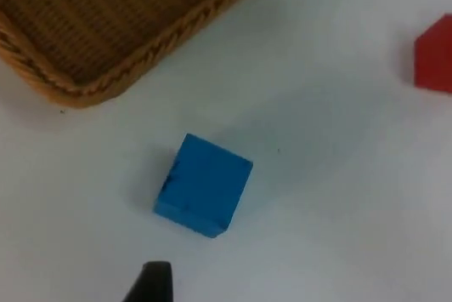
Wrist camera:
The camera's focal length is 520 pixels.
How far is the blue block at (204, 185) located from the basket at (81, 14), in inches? The distance from the blue block at (204, 185) to the basket at (81, 14) is 6.9 in.
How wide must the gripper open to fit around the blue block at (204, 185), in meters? Measured across, the blue block at (204, 185) comes to 0.049 m.
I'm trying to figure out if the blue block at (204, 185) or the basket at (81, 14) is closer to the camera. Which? Depth-wise, of the blue block at (204, 185) and the basket at (81, 14), the nearer is the blue block.
